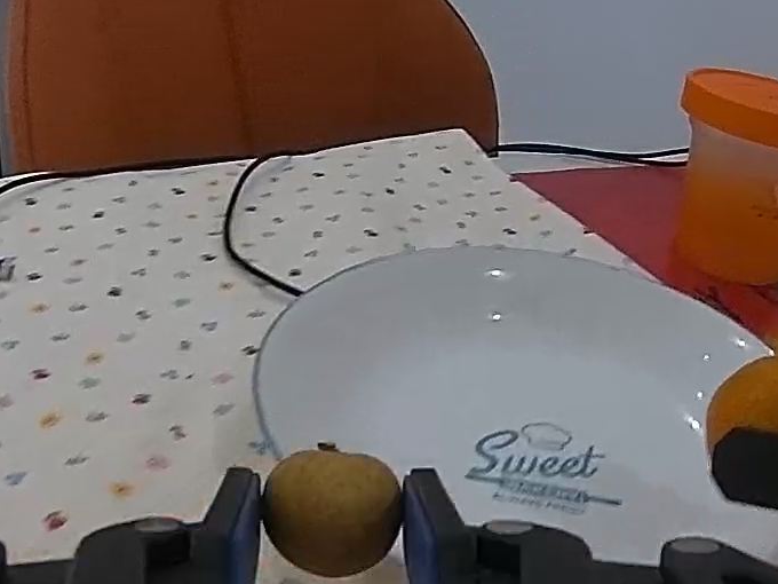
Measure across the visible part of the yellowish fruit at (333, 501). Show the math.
True size ≈ 2.2 cm
Opposite edges: (314, 574), (347, 452)
Apparent size = sqrt((347 - 314)^2 + (574 - 452)^2) = 126 px
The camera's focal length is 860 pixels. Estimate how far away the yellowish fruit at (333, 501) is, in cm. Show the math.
Depth = focal length * true size / apparent size = 860 * 2.2 / 126 = 15.0 cm
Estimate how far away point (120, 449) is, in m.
0.30
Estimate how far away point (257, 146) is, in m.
0.75
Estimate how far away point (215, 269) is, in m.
0.43
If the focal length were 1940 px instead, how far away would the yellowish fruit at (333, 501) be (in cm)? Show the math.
Depth = focal length * true size / apparent size = 1940 * 2.2 / 126 = 33.9 cm
